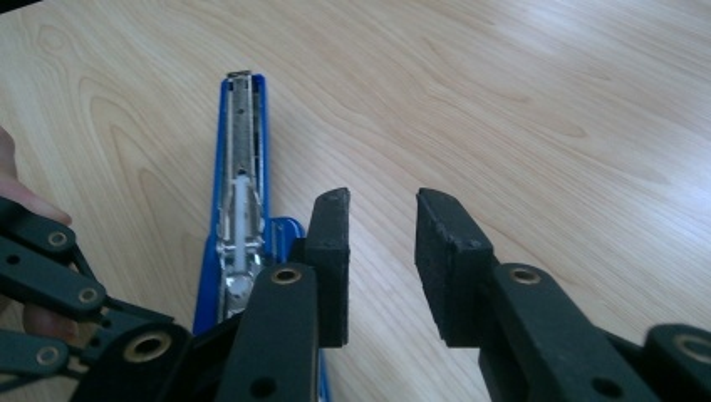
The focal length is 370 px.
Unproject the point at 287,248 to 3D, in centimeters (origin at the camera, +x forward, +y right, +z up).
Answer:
(17.2, -3.2, -2.3)

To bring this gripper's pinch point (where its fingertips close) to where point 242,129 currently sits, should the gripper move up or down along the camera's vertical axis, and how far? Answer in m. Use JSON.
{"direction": "up", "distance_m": 0.042}

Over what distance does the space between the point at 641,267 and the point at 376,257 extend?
129 millimetres

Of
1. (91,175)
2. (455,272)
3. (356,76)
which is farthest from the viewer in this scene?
(356,76)

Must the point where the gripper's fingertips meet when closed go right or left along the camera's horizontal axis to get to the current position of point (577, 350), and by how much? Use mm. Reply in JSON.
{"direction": "right", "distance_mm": 23}

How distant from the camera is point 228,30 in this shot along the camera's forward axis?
0.301 meters

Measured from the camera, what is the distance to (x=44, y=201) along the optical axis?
0.422ft

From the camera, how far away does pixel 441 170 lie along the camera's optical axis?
213 millimetres

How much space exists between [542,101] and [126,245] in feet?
0.877

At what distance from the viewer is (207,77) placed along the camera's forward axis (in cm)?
26.7

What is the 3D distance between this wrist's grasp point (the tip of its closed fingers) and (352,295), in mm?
71

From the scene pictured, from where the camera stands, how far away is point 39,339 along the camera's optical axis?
107mm

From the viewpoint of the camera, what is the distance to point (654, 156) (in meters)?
0.214

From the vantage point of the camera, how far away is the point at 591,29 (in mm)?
290

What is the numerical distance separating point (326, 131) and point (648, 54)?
0.816 ft

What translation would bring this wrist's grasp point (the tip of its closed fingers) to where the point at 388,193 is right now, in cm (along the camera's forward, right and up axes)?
(9.2, 1.0, 1.1)

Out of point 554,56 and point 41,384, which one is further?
point 554,56

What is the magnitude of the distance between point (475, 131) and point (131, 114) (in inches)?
9.00

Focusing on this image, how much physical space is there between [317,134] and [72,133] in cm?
16.2

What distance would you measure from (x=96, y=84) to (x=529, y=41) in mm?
329

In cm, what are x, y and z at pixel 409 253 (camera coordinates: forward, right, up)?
(18.3, 2.8, -2.7)

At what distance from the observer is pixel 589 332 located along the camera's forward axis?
0.054 m

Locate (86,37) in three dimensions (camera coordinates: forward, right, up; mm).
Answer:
(301, -223, 136)

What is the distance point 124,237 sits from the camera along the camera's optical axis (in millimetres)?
192

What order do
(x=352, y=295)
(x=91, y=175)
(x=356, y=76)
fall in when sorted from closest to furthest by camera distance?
(x=352, y=295) → (x=91, y=175) → (x=356, y=76)

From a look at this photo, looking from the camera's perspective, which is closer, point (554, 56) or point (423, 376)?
point (423, 376)
